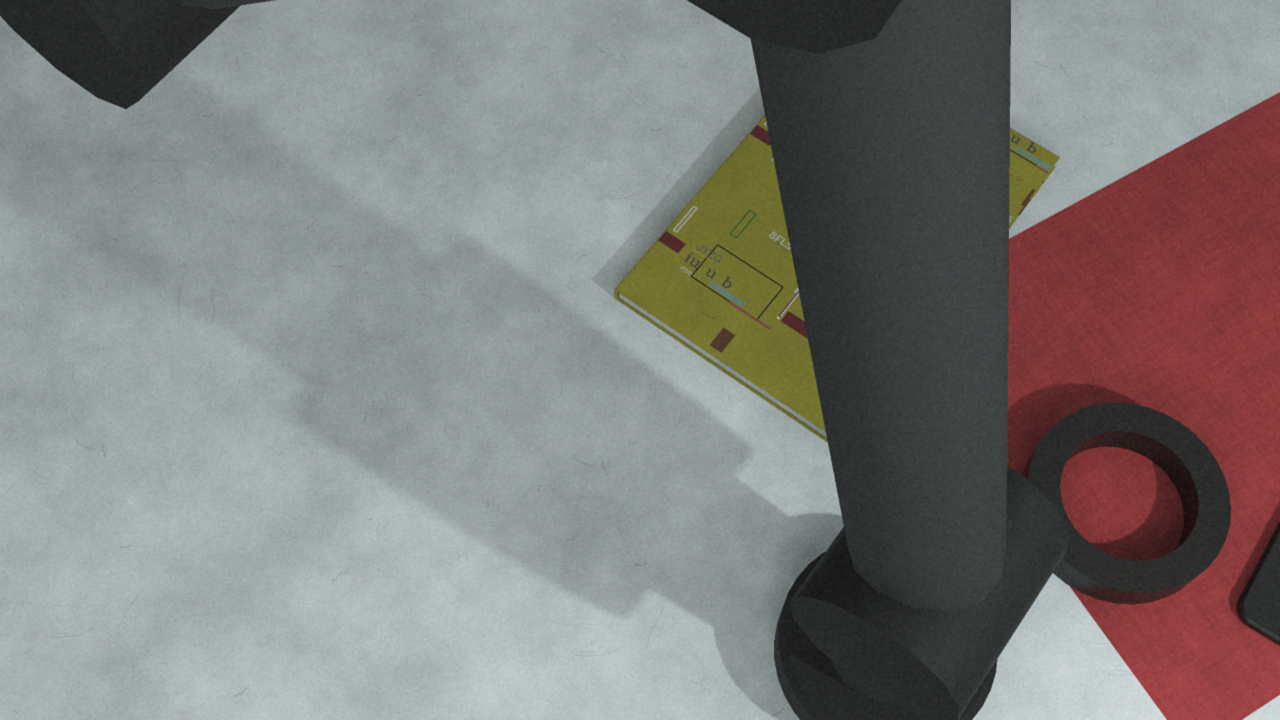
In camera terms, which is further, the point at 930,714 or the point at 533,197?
the point at 533,197

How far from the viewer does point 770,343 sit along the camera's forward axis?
2.827 ft

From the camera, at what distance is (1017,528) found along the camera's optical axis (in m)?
0.63

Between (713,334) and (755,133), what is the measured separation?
144 millimetres

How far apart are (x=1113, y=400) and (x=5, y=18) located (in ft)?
2.06

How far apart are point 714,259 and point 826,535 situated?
0.18 metres

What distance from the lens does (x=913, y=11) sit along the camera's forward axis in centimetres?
33.7

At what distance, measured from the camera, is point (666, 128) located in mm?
940

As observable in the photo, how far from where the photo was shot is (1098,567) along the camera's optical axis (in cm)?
79.3

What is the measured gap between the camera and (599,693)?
787 millimetres

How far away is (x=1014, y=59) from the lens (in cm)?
96.4

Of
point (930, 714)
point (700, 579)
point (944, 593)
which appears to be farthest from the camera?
point (700, 579)

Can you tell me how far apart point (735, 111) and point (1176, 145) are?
283 mm

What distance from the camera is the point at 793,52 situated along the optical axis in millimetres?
358

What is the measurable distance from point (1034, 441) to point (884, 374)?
1.365 feet

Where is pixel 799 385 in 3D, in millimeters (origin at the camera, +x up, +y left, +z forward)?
(-15, -93, 850)

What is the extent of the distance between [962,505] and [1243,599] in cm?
34.4

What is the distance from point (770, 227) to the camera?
89.5cm

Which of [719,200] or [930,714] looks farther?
[719,200]

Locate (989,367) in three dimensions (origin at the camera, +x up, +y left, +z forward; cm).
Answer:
(-0.2, -11.5, 48.1)

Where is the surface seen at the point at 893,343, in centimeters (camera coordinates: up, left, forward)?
(0.5, -7.8, 44.9)

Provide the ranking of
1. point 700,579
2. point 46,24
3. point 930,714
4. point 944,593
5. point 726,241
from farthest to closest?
point 726,241
point 700,579
point 930,714
point 944,593
point 46,24
